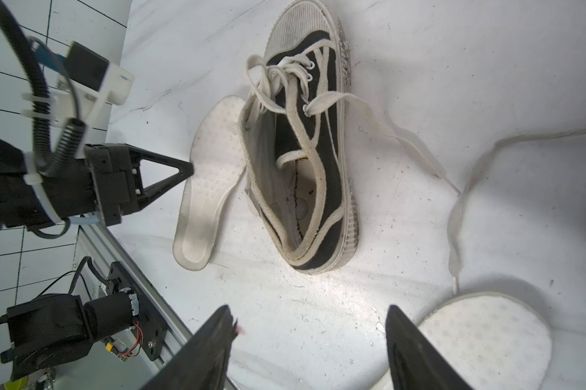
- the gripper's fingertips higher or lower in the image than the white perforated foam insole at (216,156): lower
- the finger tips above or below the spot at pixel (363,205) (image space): below
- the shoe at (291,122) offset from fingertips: 12mm left, 59mm up and 92mm forward
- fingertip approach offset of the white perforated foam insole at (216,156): 227mm
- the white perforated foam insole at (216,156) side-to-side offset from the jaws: 126mm left
